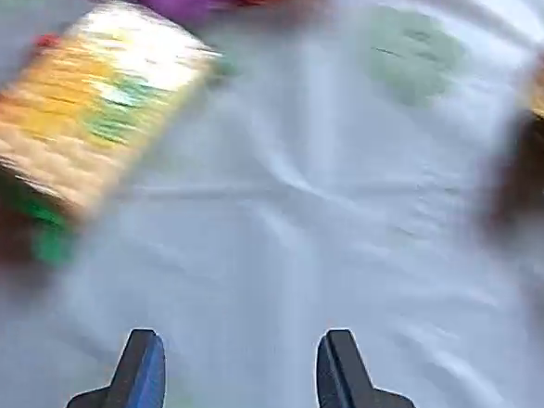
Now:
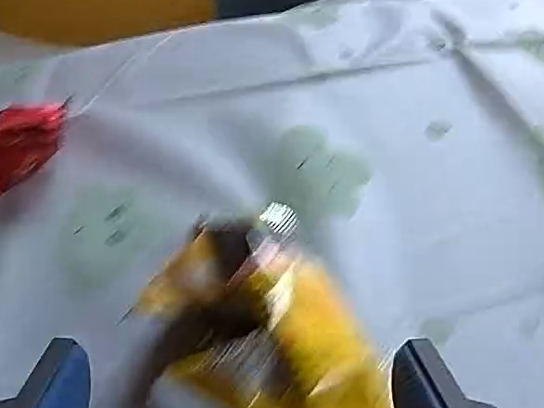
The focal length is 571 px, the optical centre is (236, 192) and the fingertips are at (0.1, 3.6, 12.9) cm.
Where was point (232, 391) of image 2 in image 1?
out of view
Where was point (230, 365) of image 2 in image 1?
out of view
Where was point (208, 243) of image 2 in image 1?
out of view
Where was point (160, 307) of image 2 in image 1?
[539, 119]
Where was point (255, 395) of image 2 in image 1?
out of view
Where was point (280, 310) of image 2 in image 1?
out of view
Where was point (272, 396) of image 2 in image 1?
out of view
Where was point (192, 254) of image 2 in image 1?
out of view
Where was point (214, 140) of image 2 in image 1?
out of view
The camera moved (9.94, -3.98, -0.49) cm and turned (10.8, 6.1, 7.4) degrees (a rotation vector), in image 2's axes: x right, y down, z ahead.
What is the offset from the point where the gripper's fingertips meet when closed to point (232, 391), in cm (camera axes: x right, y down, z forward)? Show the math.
In image 1: out of view, so can't triangulate
Estimated depth ≈ 14.4 cm
Right of the camera ≈ -0.1 cm
Down from the camera ≈ 5.2 cm
From the fingertips = (right, down, depth) − fingertips = (-0.1, 5.2, 14.4) − (0.1, 3.6, 12.9) = (-0.2, 1.6, 1.5) cm
Between the fingers? no
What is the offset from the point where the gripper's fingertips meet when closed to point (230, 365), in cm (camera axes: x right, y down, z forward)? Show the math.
In image 1: out of view, so can't triangulate
Estimated depth ≈ 14.7 cm
Right of the camera ≈ -0.2 cm
Down from the camera ≈ 4.6 cm
From the fingertips = (right, down, depth) − fingertips = (-0.2, 4.6, 14.7) − (0.1, 3.6, 12.9) = (-0.3, 1.0, 1.8) cm
Between the fingers? maybe
